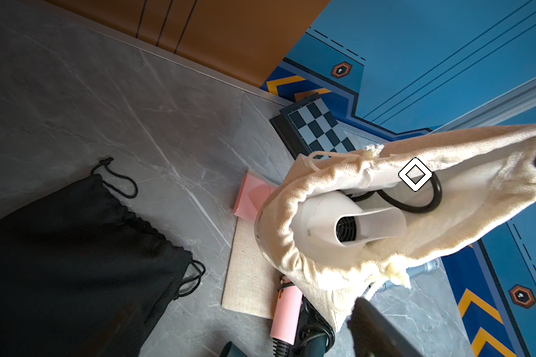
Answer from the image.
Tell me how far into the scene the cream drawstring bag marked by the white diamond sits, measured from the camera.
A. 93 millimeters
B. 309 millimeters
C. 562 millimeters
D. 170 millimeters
D
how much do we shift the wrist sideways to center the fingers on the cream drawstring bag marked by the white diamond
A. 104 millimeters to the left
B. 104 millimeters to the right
B
